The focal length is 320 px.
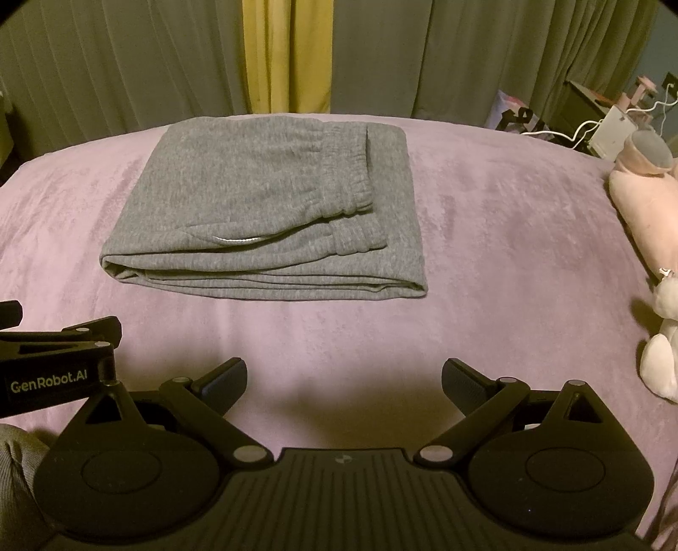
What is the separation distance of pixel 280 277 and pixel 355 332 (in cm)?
8.9

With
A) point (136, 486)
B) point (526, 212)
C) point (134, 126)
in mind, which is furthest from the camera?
point (134, 126)

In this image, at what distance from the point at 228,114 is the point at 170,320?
1087 mm

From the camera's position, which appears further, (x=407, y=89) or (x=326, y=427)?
(x=407, y=89)

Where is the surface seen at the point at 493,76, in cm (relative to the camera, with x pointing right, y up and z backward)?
(59.7, 84.7, -93.9)

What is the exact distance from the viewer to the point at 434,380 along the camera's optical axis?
0.279 metres

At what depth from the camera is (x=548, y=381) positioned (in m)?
0.277

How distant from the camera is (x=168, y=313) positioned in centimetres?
29.3

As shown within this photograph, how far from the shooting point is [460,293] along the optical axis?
326mm

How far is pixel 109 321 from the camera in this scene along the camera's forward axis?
5.70 inches

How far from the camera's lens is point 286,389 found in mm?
269

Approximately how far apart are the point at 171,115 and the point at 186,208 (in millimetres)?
1096

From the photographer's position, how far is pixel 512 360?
0.948 feet

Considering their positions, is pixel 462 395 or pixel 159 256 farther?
pixel 159 256

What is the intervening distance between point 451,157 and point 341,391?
1.254 feet

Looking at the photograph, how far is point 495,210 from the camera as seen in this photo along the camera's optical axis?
39.0cm

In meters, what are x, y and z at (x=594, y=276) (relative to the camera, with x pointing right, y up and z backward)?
(0.362, 0.018, -0.347)

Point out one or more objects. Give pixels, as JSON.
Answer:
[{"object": "white box", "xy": [610, 123]}]
